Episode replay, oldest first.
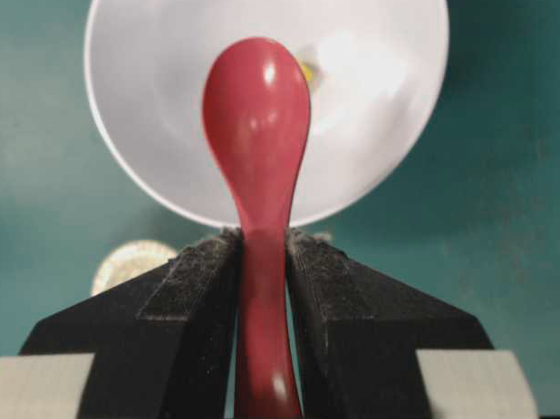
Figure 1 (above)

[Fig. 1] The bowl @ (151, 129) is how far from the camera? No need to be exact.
~27 centimetres
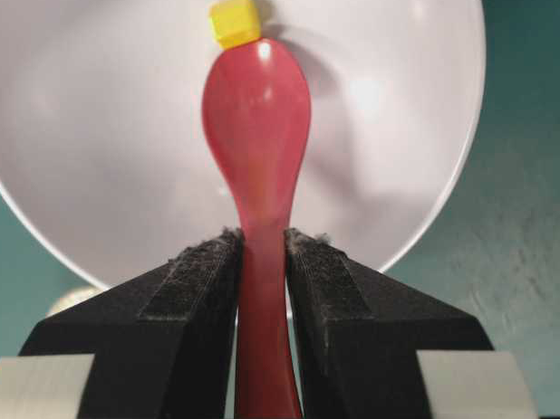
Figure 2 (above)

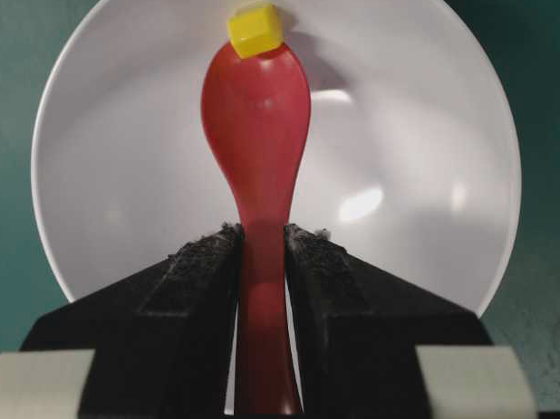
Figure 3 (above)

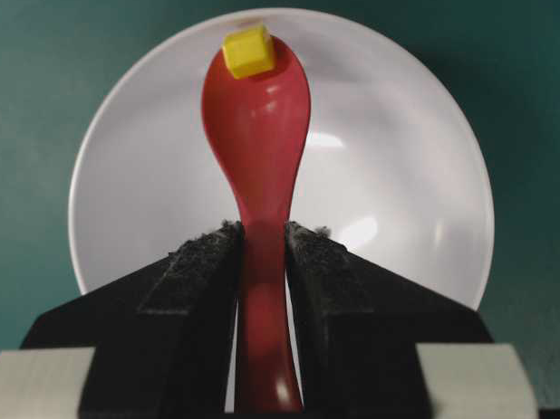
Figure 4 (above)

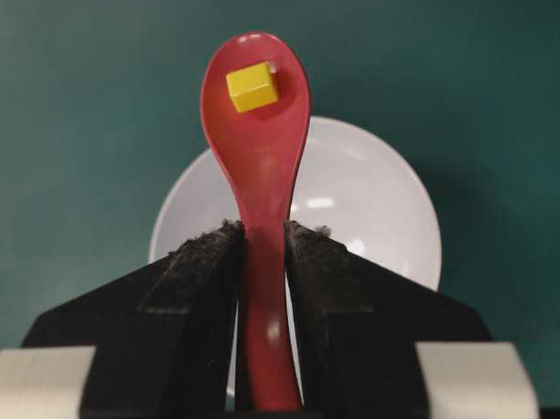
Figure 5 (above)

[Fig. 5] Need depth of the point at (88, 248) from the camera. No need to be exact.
~41 centimetres
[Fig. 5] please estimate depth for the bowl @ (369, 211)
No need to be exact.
~36 centimetres
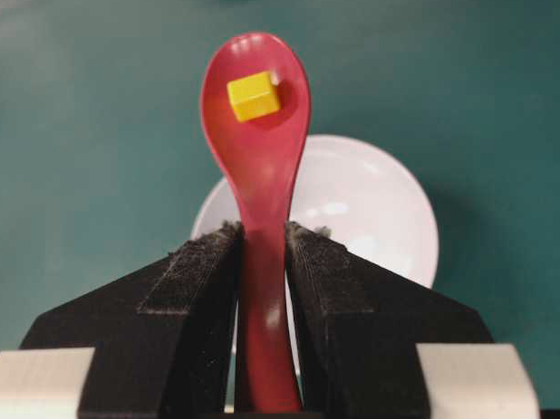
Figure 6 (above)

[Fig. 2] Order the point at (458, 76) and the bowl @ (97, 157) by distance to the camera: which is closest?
the point at (458, 76)
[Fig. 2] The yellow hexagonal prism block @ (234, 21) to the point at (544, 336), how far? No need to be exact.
~19 centimetres
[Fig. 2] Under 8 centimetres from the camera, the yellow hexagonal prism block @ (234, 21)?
no
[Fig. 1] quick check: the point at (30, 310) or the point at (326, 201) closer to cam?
the point at (326, 201)
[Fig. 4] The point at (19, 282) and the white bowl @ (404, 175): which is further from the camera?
the point at (19, 282)
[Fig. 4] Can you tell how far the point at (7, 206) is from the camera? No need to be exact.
~31 centimetres
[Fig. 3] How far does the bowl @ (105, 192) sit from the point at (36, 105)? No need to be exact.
~8 centimetres
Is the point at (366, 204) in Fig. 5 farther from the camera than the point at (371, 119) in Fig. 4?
yes
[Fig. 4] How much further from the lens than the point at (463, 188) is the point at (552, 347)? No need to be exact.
~5 centimetres
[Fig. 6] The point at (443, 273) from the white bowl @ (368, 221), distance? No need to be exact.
~6 centimetres
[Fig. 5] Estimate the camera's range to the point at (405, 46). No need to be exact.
~41 centimetres
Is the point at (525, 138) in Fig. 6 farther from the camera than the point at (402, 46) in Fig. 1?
yes
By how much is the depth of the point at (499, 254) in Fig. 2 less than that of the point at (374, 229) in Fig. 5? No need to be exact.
10 centimetres
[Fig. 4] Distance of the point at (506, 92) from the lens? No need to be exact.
~27 centimetres
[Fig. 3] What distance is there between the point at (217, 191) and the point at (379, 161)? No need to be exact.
~7 centimetres
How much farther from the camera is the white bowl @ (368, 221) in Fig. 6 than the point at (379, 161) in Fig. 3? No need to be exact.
17 centimetres
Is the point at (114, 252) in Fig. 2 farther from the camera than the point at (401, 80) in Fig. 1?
no
